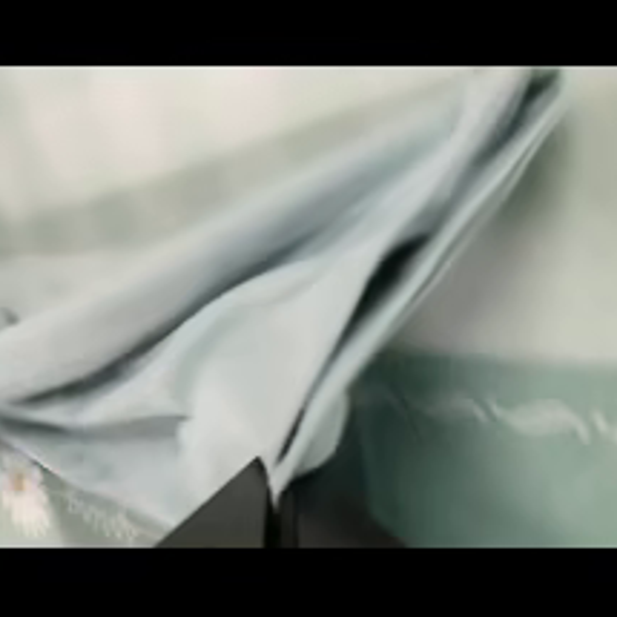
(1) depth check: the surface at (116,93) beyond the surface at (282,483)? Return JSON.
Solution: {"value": true}
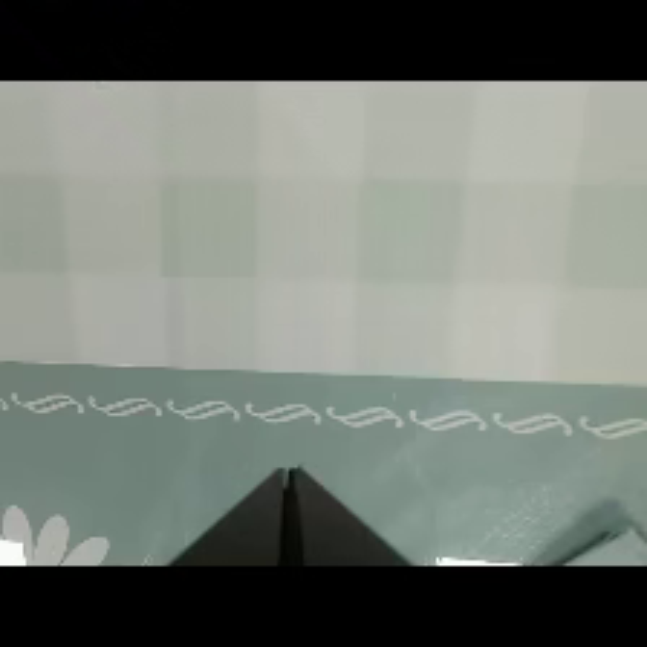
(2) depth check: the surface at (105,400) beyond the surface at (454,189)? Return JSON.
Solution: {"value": true}
